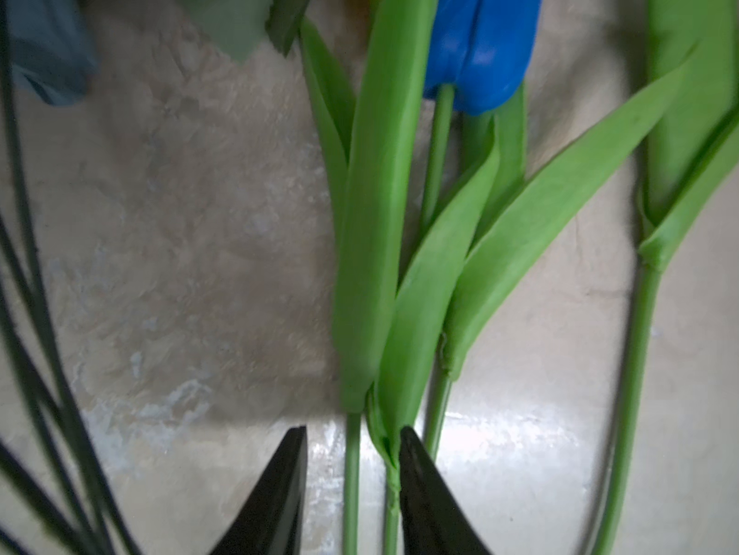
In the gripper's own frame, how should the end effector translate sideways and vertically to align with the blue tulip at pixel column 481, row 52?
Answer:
right by 3.3 centimeters, up by 9.8 centimeters
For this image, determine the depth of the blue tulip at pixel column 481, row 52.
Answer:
7.4 centimeters
